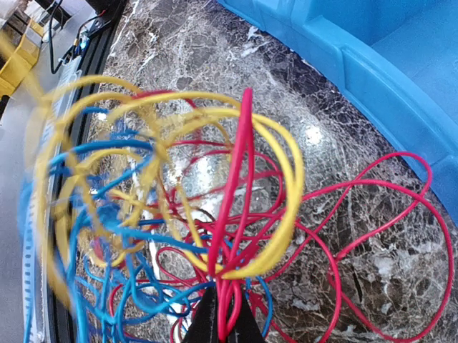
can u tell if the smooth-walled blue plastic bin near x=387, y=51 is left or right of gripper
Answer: Going by the photo, right.
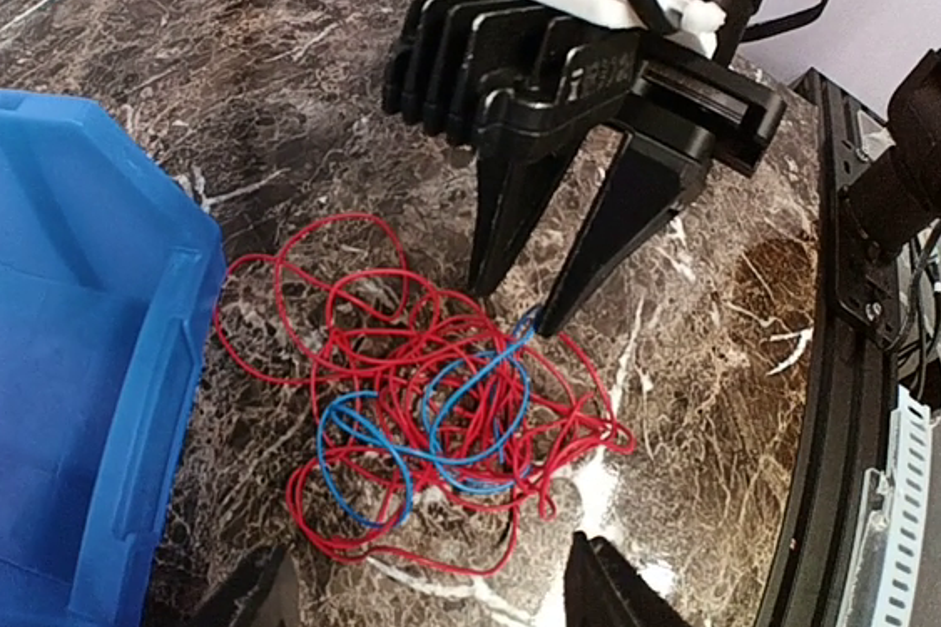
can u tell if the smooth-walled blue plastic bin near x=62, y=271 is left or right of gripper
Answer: Going by the photo, left.
